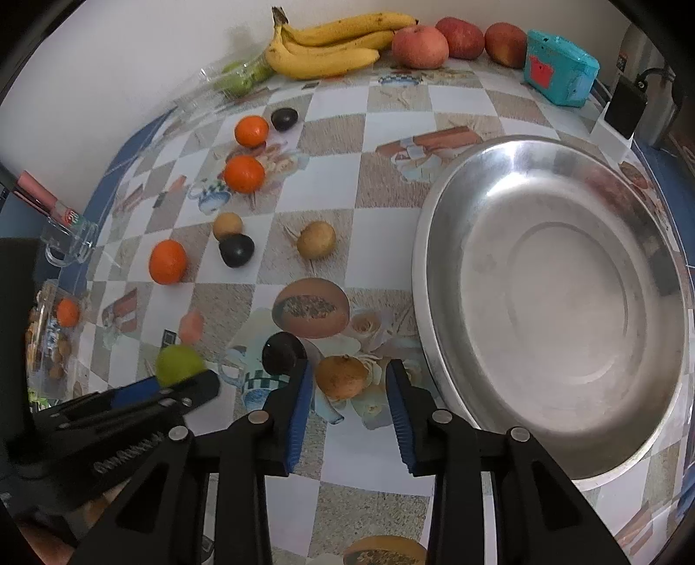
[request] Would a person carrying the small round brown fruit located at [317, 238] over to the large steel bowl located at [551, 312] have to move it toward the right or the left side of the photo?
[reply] right
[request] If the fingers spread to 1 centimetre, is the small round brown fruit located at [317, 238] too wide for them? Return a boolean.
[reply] True
